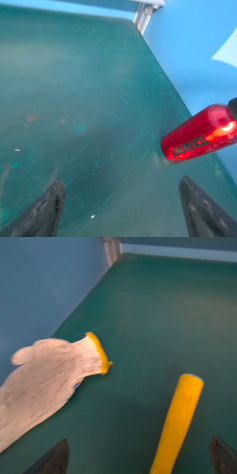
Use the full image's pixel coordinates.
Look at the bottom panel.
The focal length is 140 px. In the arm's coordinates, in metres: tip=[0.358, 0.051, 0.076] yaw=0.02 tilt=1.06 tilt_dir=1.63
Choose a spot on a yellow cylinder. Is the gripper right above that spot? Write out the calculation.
Yellow cylinder: at (178, 415)
Spot straight below the gripper: (141, 447)
Error right in the picture ≈ 0.037 m
Error up in the picture ≈ 0.022 m
Picture right, in the arm's axes = (cos(yaw), sin(yaw)) = (cos(0.02), sin(0.02)) = (1.000, 0.020)
Picture up, in the arm's axes = (-sin(yaw), cos(yaw)) = (-0.020, 1.000)
Move = error right · picture right + error up · picture up = 0.037 · (1.000, 0.020) + 0.022 · (-0.020, 1.000) = (0.037, 0.023) m
New position = tip + move = (0.358, 0.051) + (0.037, 0.023) = (0.395, 0.074) m
Length of the move = √(0.037² + 0.023²) = 0.044 m
Lined up (within 0.02 m)? 0.044 ≥ 0.02, so no
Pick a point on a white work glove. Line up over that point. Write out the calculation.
White work glove: at (37, 389)
Spot straight below the gripper: (141, 447)
Error right in the picture ≈ -0.135 m
Error up in the picture ≈ 0.063 m
Picture right, in the arm's axes = (cos(yaw), sin(yaw)) = (cos(0.02), sin(0.02)) = (1.000, 0.020)
Picture up, in the arm's axes = (-sin(yaw), cos(yaw)) = (-0.020, 1.000)
Move = error right · picture right + error up · picture up = -0.135 · (1.000, 0.020) + 0.063 · (-0.020, 1.000) = (-0.136, 0.060) m
New position = tip + move = (0.358, 0.051) + (-0.136, 0.060) = (0.222, 0.111) m
Length of the move = √((-0.136)² + 0.060²) = 0.149 m
Lined up already (within 0.02 m)? 0.149 ≥ 0.02, so no
